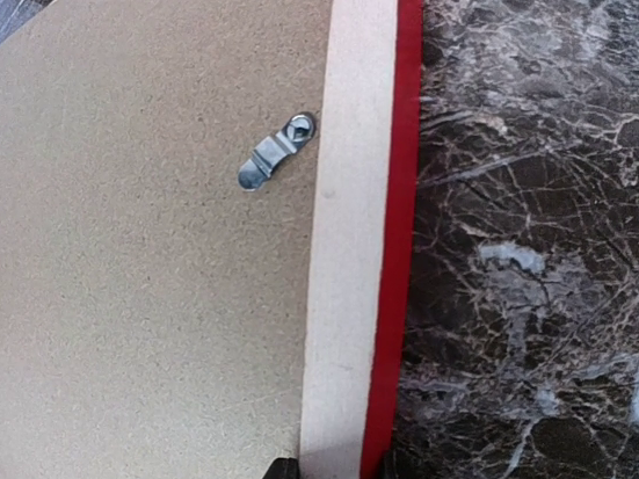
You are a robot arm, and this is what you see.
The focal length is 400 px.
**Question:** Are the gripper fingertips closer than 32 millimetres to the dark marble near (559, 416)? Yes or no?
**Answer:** no

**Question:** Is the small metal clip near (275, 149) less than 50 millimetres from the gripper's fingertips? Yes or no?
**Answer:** no

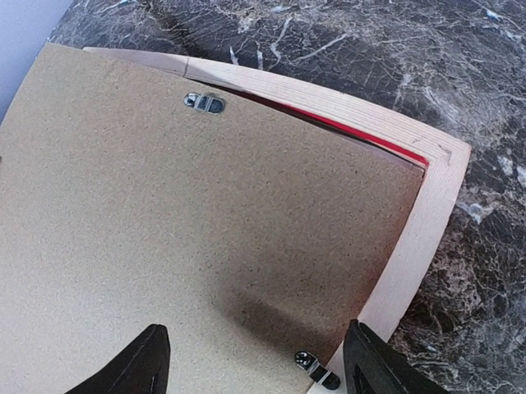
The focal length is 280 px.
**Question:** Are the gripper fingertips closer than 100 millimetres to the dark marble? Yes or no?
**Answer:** no

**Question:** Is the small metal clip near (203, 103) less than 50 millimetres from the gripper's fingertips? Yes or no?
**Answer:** no

